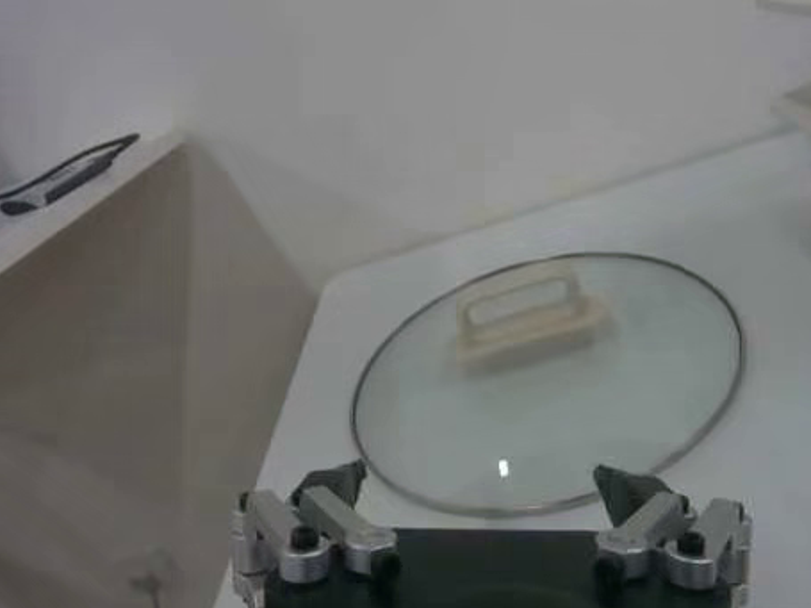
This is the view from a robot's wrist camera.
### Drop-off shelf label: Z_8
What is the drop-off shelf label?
Z_8

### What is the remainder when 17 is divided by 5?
The remainder is 2.

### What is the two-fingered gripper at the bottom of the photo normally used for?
It is used to grasp and hold objects.

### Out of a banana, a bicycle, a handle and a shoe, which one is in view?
Handle

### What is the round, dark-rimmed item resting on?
The round, dark-rimmed item is resting on a white surface.

